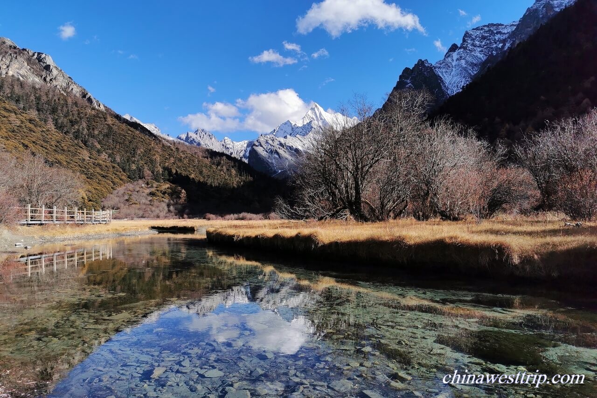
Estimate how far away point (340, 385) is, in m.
4.480
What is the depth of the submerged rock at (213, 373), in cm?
490.6
